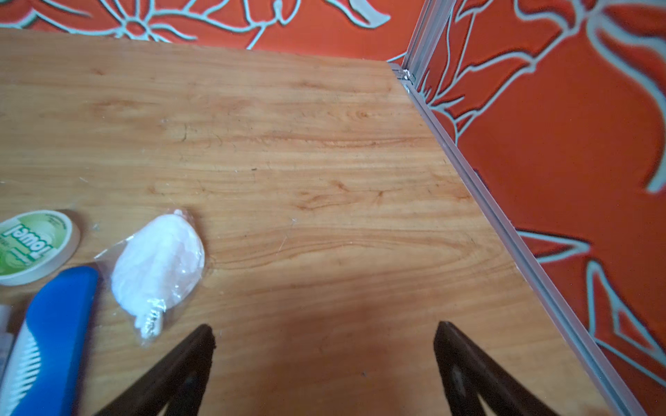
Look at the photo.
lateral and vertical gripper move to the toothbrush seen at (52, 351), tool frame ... Left by 0.138 metres, down by 0.027 metres
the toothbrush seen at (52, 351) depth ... 0.117 metres
